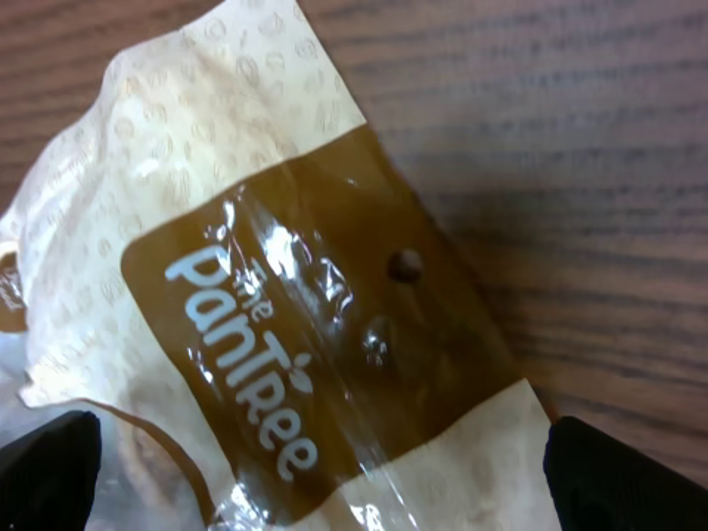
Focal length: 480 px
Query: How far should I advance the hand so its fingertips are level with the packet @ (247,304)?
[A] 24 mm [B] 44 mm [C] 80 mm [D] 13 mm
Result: A
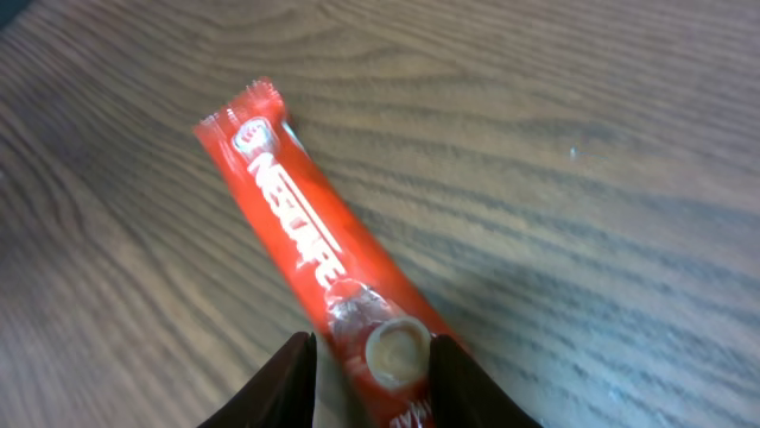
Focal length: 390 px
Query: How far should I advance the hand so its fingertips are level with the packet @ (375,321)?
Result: 8 mm
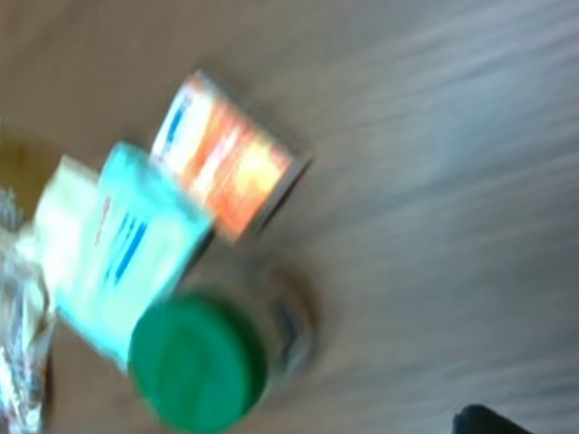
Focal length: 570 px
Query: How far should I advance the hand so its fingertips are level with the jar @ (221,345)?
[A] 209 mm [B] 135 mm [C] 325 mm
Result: B
